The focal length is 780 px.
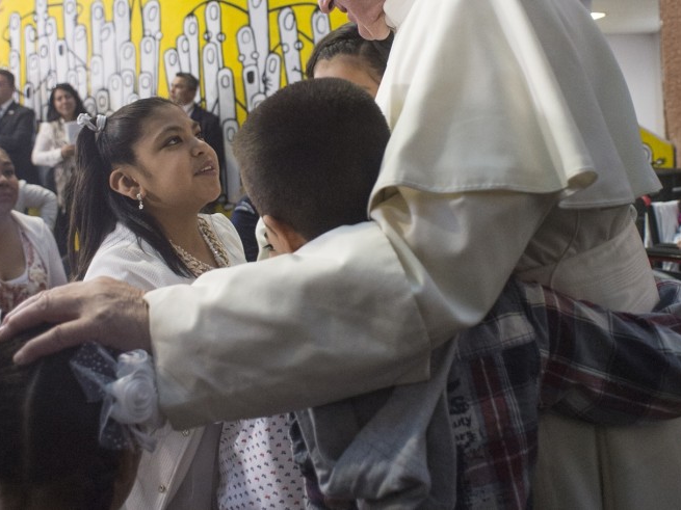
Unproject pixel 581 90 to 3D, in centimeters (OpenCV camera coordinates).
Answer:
(37, -25, 121)

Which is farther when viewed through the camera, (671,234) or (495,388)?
(671,234)

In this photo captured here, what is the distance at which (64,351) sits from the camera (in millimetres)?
1014

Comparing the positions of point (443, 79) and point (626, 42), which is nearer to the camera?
point (443, 79)

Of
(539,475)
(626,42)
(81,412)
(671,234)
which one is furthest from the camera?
(626,42)

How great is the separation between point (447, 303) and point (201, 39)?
7580 mm

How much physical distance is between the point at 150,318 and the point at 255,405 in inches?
7.3

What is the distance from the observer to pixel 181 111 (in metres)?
2.37

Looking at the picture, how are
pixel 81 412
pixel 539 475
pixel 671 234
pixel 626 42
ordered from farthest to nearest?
pixel 626 42 > pixel 671 234 > pixel 539 475 > pixel 81 412

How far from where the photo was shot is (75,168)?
2.37 metres

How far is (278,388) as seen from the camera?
1016 millimetres

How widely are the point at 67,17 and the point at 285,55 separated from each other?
129 inches

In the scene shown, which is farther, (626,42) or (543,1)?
(626,42)

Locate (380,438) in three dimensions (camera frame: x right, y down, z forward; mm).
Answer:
(51, 236, 1006)

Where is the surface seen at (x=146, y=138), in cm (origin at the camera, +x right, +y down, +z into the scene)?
(-57, -34, 228)

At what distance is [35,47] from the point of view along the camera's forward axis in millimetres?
9734

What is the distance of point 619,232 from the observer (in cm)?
130

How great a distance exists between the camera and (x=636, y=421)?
1212 millimetres

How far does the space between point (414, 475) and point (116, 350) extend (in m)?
0.42

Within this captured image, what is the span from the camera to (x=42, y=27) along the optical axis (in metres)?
9.56

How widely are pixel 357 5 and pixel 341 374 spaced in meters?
0.99

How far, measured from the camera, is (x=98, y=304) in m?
1.04

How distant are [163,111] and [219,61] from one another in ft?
19.4
